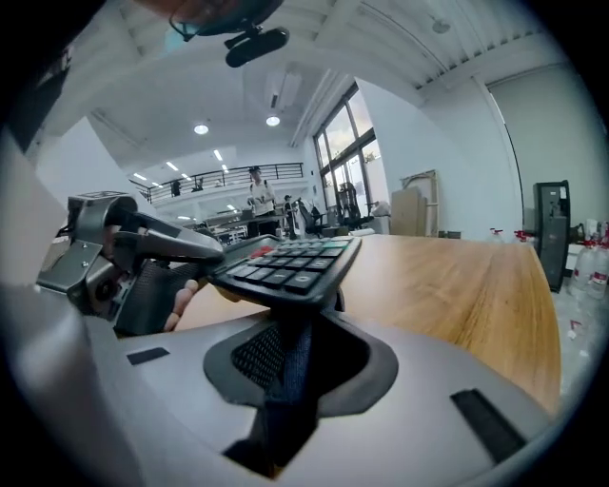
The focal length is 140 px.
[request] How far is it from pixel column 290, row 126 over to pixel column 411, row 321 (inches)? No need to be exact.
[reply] 274 in
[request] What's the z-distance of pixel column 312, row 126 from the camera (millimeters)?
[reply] 4564 mm
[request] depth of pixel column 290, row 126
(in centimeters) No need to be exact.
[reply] 508 cm
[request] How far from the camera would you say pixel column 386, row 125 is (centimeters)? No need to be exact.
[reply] 217 cm
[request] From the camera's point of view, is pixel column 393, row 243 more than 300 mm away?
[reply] yep
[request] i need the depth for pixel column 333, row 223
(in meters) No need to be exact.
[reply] 4.94 m
